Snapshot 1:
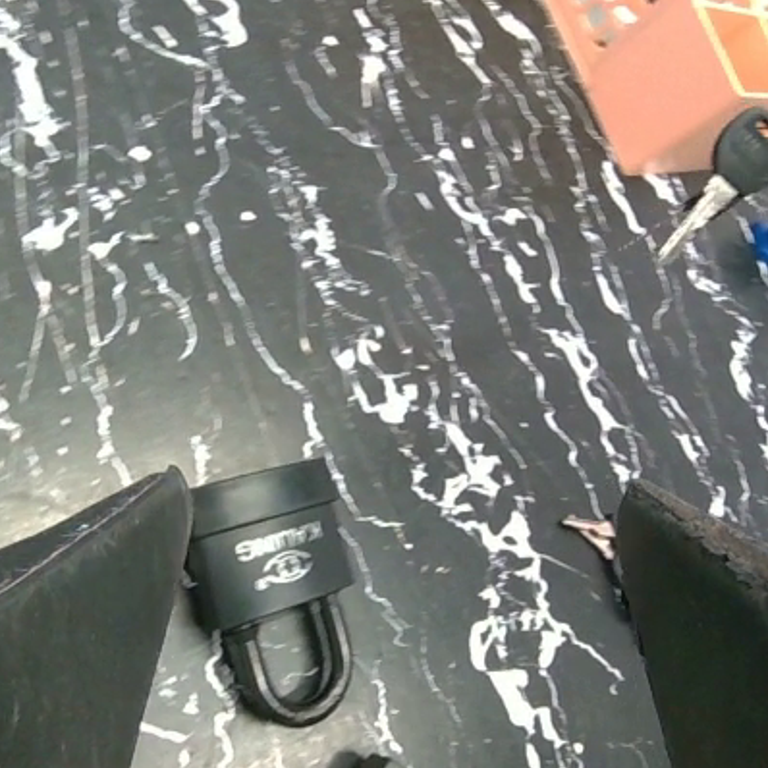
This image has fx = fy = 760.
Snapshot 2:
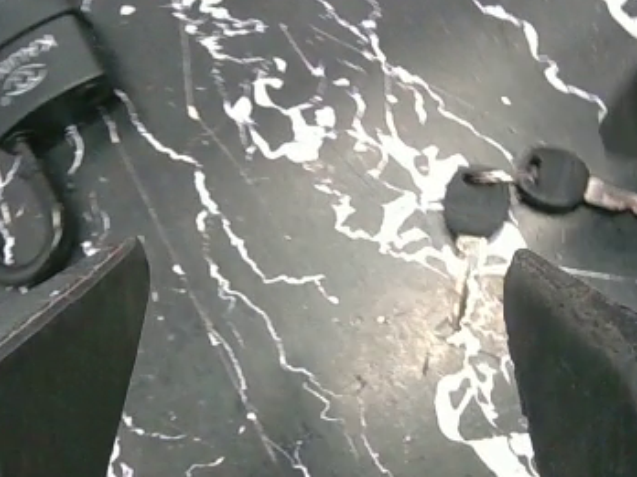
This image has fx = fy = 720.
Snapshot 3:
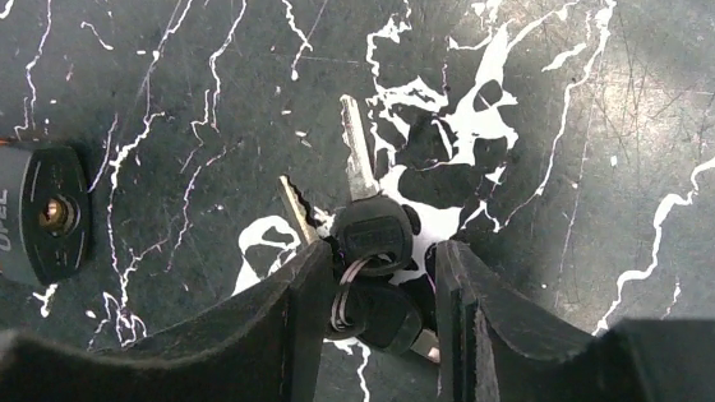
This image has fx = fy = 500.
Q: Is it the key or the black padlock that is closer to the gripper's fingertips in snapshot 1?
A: The black padlock
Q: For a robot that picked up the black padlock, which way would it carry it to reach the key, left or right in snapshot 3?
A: Right
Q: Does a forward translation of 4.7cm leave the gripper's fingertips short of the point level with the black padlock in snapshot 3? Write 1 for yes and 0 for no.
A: 0
